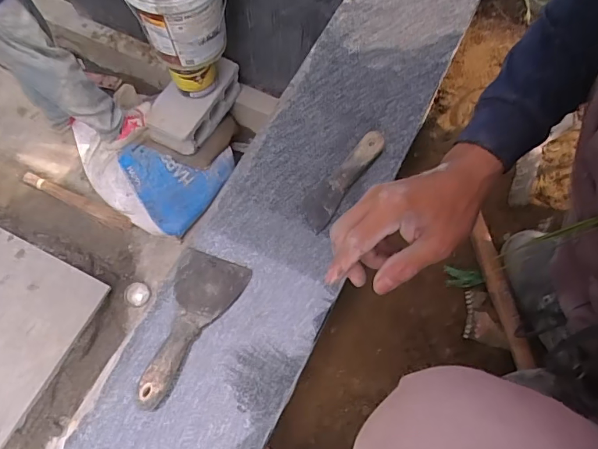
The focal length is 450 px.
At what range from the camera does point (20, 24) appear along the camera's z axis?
51.35 inches

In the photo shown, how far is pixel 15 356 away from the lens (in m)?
1.482

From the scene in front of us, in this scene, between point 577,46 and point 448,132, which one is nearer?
point 577,46

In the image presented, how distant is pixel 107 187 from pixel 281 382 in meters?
1.415

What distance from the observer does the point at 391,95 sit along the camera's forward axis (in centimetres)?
70.7

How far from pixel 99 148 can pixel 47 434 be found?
108.3cm

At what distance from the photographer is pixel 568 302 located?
1.679 ft

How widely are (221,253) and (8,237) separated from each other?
1.416 m

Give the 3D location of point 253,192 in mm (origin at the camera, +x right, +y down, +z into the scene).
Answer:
(-65, -45, 639)

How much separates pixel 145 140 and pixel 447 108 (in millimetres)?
1398

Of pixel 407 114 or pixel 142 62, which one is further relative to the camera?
pixel 142 62

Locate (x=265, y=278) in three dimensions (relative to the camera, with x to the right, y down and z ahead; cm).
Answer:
(-4.4, 7.1, 58.8)

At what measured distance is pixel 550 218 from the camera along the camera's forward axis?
0.725 m

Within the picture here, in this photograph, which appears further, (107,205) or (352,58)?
(107,205)

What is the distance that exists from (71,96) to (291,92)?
1.198 m

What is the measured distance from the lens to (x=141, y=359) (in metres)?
0.551

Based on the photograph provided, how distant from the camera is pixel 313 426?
60.5 centimetres

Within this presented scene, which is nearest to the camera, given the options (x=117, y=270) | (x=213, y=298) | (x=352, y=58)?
(x=213, y=298)

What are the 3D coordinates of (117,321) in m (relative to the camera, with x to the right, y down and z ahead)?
(-0.637, 0.340, 1.571)

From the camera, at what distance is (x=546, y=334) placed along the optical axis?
1.889ft

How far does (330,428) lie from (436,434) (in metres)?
0.435

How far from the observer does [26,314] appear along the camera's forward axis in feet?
5.032

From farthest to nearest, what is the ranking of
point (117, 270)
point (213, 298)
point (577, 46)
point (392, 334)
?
point (117, 270) → point (392, 334) → point (213, 298) → point (577, 46)
